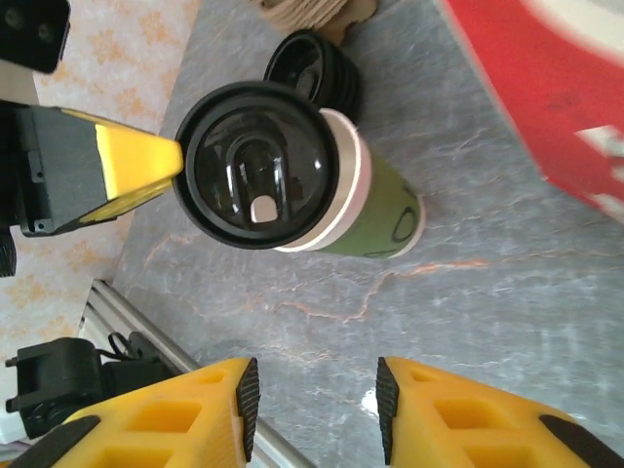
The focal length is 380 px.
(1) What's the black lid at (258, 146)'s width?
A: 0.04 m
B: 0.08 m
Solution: B
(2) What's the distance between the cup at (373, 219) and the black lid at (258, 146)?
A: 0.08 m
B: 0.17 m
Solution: A
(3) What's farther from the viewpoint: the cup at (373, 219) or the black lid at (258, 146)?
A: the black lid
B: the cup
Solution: B
